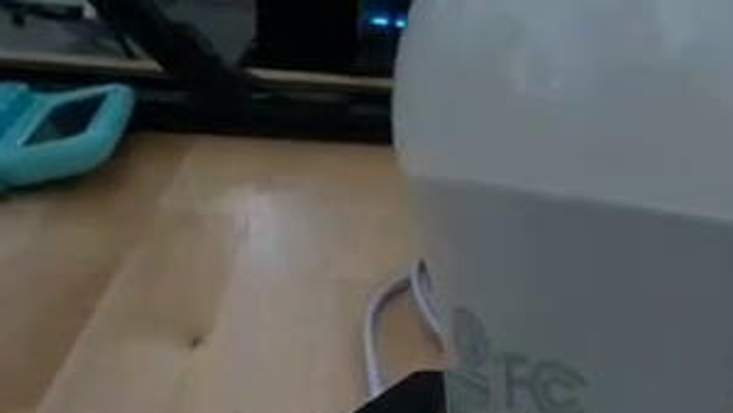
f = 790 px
Prompt: Need depth of point column 367, row 243 from the camera.
Response: 372 millimeters

Prompt: Judging from the image, how far is point column 560, row 167 from point column 585, row 306?
Response: 14 millimeters

Prompt: Is it more than 93 millimeters from the camera to point column 560, row 167?
Response: No

Prompt: Which one is farther, camera-wise: point column 646, row 350 or point column 389, row 336?
Response: Point column 389, row 336

Prompt: what depth is point column 243, row 216 at
Response: 397 millimeters

Prompt: Checking: how far is point column 646, row 350 from point column 389, row 336?
Response: 225 millimeters

Prompt: What's the depth of point column 585, row 306 in this frame?
Response: 74 millimeters

Prompt: What is the distance between the camera and point column 167, row 380?
Response: 269 millimeters

